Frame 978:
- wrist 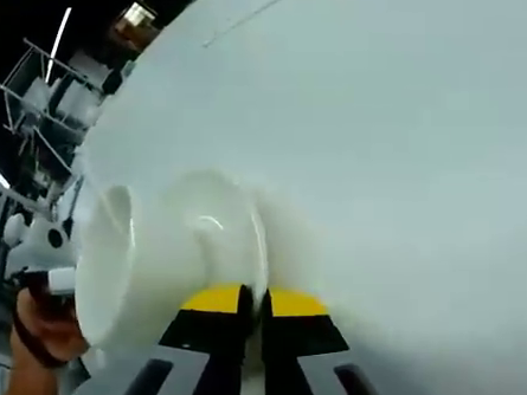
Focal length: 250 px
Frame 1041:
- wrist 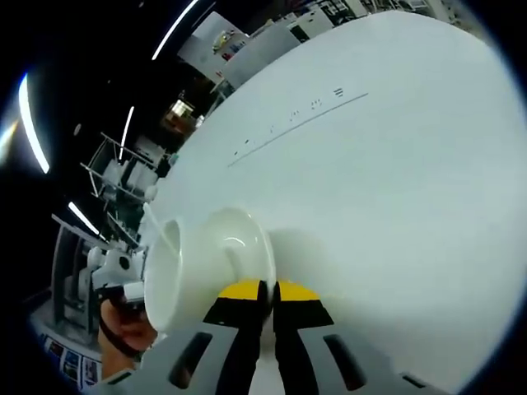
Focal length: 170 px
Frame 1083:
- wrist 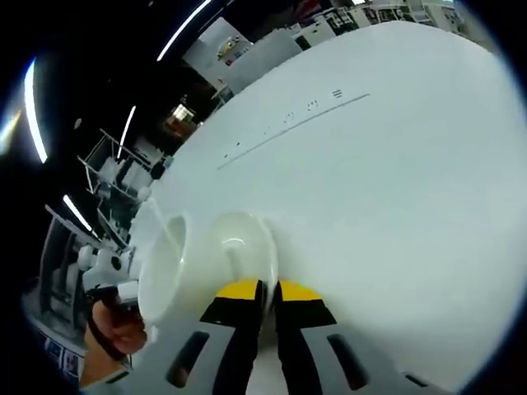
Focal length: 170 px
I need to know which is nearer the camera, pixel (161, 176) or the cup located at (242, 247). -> cup located at (242, 247)
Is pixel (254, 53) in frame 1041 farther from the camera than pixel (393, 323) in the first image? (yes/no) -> yes
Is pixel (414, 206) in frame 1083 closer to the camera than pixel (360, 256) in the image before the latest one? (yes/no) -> yes
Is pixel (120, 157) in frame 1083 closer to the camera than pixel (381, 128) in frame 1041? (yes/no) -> no
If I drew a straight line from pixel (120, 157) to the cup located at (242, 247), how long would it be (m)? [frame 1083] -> 5.23
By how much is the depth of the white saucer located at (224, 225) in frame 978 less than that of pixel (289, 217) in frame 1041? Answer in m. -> 0.03
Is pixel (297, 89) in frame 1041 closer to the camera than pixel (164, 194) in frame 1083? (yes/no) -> yes
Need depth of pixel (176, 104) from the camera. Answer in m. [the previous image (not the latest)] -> 4.36
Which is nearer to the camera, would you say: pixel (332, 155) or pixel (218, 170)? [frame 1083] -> pixel (332, 155)
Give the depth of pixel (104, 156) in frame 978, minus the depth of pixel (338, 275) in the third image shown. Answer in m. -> 0.45
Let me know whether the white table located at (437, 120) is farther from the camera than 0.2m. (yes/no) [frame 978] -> no
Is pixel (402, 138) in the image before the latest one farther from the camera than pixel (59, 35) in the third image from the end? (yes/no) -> no
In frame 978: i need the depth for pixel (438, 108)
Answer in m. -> 0.10
